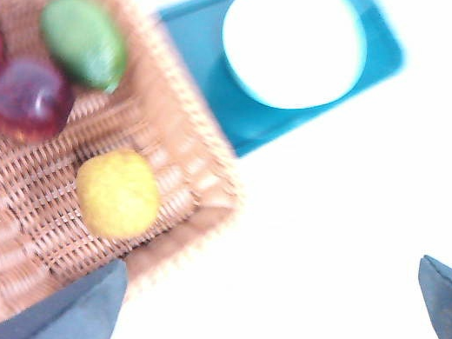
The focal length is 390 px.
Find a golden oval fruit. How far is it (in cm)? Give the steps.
Pixel: (116, 193)
Edges: (108, 152), (129, 237)
Size in the image = √((129 - 108)² + (237 - 152)²) = 88 px
Actual size ≈ 6.8 cm
Depth = focal length · actual size / size in the image = 390 · 6.8 / 88 = 30.1 cm
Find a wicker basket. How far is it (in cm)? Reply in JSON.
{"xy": [42, 189], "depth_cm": 32.9}
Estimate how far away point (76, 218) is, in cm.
33.2
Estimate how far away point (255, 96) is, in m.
0.411
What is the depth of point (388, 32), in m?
0.478
